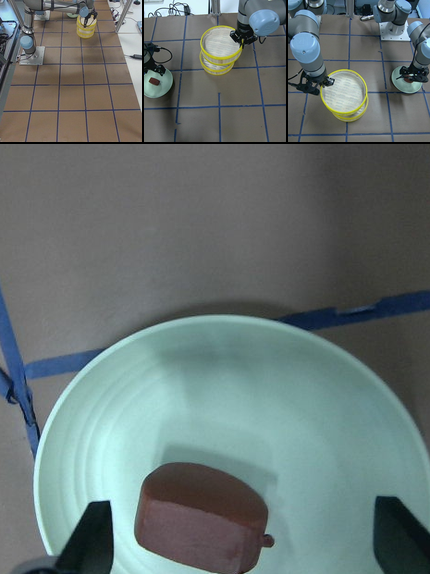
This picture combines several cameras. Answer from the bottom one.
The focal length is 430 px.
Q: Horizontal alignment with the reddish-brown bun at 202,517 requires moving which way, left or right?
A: left
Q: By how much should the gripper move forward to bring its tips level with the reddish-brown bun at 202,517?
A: about 2.7 centimetres
